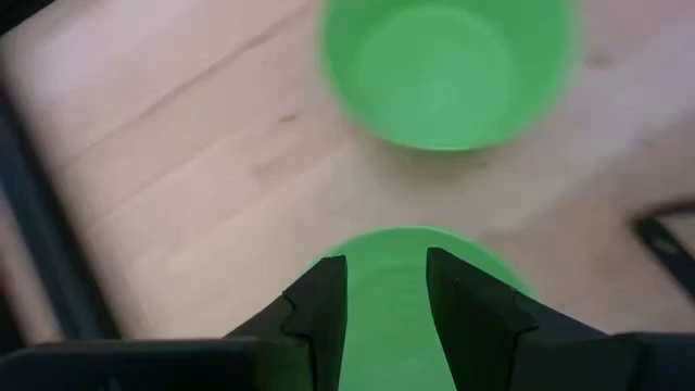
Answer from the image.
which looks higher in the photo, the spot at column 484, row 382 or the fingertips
the fingertips
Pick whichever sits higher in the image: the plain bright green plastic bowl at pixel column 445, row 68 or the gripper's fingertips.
the plain bright green plastic bowl at pixel column 445, row 68
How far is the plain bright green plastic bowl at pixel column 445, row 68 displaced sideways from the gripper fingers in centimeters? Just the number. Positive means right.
4.7
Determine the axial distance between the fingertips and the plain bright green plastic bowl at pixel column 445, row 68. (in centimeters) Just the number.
13.0
